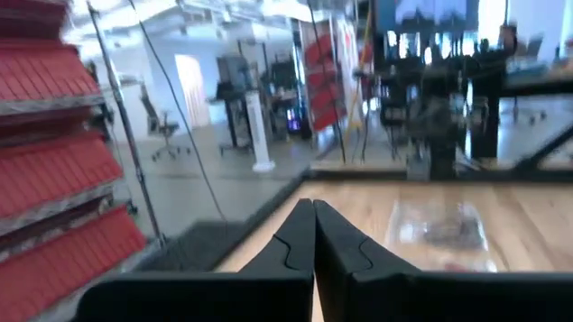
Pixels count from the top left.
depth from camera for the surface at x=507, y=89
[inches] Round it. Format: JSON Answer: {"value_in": 37}
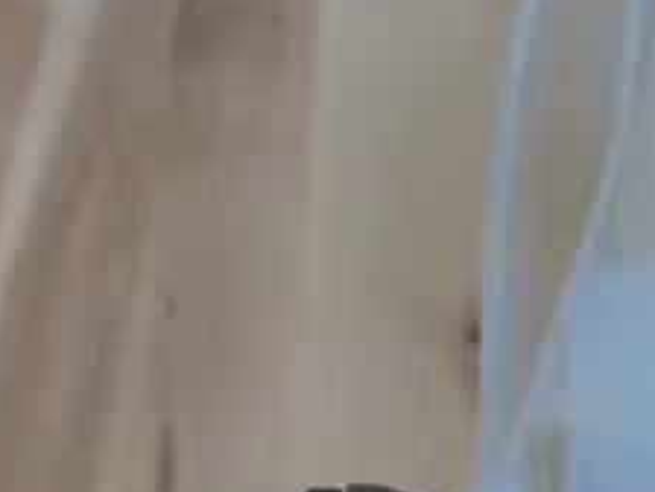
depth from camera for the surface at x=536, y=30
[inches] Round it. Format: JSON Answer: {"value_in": 10}
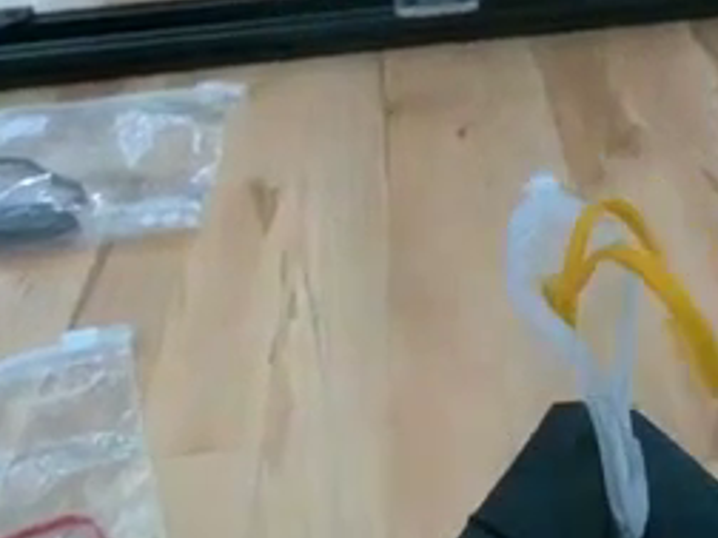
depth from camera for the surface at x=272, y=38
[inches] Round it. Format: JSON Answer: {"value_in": 23}
